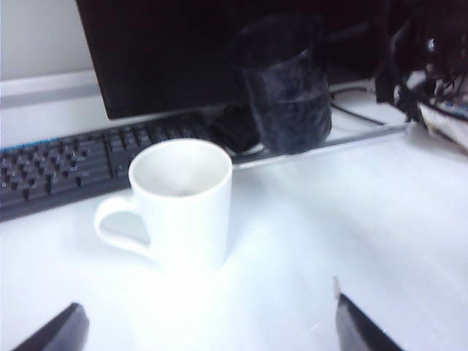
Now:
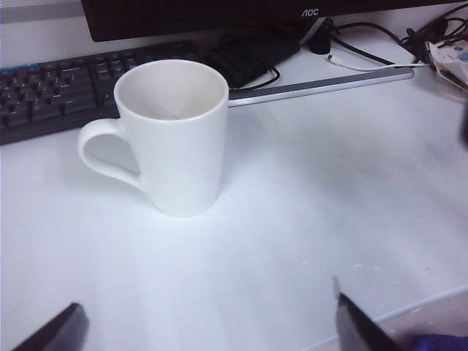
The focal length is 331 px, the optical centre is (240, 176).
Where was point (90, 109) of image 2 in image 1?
[104, 180]
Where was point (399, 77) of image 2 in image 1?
[393, 136]
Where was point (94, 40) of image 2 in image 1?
[109, 117]
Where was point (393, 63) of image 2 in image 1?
[386, 124]
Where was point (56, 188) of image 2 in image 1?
[70, 258]
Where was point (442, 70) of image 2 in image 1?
[433, 129]
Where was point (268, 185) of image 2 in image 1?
[272, 248]
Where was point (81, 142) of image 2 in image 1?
[98, 219]
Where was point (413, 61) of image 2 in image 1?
[406, 120]
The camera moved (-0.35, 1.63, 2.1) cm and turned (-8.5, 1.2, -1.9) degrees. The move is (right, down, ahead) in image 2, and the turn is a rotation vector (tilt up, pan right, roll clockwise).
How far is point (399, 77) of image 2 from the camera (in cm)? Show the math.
In image 1: (393, 136)
Lens distortion: small
Corrected for the turn = (393, 136) rotated by (8.5, -1.2, 1.9) degrees = (391, 91)
Disparity in y = 91 - 77 = 14 px
Pixels from centre = 91 - 176 = -85 px
Depth = (focal length * move down - pixels from centre * move ahead) / disparity = (331 * 1.63 - (-85) * 2.1) / 14 = (539.53 - (-178.5)) / 14 = 718.03 / 14 = 51.3 cm
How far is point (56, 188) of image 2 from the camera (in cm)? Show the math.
In image 1: (70, 258)
Lens distortion: small
Corrected for the turn = (70, 258) rotated by (8.5, -1.2, 1.9) degrees = (64, 202)
Disparity in y = 202 - 188 = 14 px
Pixels from centre = 202 - 176 = 26 px
Depth = (focal length * move down - pixels from centre * move ahead) / disparity = (331 * 1.63 - 26 * 2.1) / 14 = (539.53 - 54.6) / 14 = 484.93 / 14 = 34.6 cm
